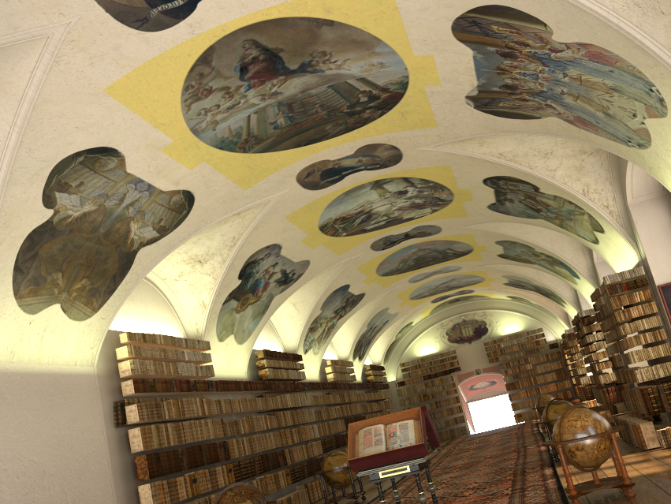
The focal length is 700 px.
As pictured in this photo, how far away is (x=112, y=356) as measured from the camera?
14.6 m

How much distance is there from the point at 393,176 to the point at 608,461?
798 cm

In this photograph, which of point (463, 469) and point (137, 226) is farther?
point (463, 469)

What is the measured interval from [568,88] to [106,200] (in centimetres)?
781

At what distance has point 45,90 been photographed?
30.4 ft

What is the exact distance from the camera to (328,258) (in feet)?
72.2

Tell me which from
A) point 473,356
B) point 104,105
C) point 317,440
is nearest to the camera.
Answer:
point 104,105

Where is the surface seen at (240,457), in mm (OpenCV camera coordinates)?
(-2612, 5633, 19012)

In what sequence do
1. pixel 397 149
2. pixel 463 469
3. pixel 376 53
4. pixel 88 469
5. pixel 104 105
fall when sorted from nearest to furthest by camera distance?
pixel 104 105
pixel 376 53
pixel 88 469
pixel 397 149
pixel 463 469

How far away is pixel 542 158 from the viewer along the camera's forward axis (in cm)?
1555

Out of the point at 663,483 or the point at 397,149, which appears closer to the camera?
the point at 663,483

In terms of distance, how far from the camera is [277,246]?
61.3 ft

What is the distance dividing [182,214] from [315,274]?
8956 millimetres

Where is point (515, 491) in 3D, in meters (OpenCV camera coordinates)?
(3.44, 4.58, 13.31)

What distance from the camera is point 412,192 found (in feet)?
60.9

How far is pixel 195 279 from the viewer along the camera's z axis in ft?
57.5

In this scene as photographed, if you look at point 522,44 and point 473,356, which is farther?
point 473,356

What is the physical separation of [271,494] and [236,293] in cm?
639

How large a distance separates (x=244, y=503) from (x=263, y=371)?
990 centimetres

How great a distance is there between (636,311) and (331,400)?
14577mm

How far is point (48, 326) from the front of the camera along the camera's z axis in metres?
12.3

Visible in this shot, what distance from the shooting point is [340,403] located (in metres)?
29.3

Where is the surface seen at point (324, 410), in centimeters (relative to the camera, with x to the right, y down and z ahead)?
(-42, 595, 2613)
